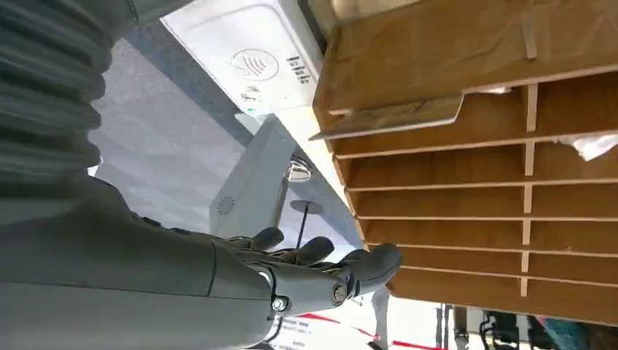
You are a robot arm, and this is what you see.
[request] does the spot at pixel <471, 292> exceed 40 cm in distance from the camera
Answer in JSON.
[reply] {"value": false}
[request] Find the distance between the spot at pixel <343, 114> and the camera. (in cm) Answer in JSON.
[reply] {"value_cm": 17.4}
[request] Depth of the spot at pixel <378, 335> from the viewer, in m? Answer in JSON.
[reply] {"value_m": 3.279}
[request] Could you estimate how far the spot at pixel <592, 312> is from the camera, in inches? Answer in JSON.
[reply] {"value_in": 7.8}
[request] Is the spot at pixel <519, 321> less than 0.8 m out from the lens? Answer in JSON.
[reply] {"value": false}
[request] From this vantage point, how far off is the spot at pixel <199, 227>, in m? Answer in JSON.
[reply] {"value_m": 4.103}
